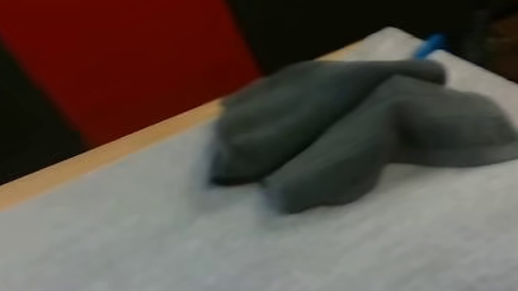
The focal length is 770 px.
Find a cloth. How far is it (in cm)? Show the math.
Position in the image: (315, 128)
Edges: (212, 162), (473, 94)
Apparent span = sqrt((473 - 212)^2 + (162 - 94)^2) = 270 px
True span ≈ 23.7 cm
Distance from the camera = focal length * true span / apparent span = 770 * 23.7 / 270 = 67.6 cm
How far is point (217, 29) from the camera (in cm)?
113.1
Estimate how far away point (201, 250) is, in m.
0.567
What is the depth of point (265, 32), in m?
1.193
